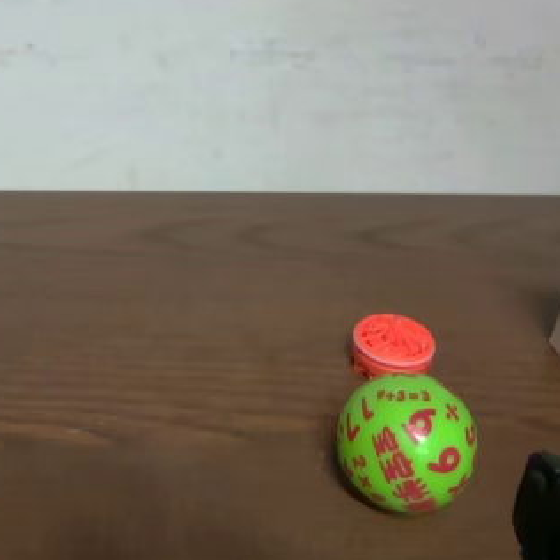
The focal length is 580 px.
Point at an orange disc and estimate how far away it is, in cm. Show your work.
Position in the image: (394, 341)
Edges: (353, 345), (435, 345)
Span in the image = 435 - 353 = 82 px
Physical span ≈ 5.1 cm
Distance from the camera = focal length × physical span / span in the image = 580 × 5.1 / 82 = 36.1 cm
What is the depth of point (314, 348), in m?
0.398
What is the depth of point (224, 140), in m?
0.589
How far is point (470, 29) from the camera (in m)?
0.541
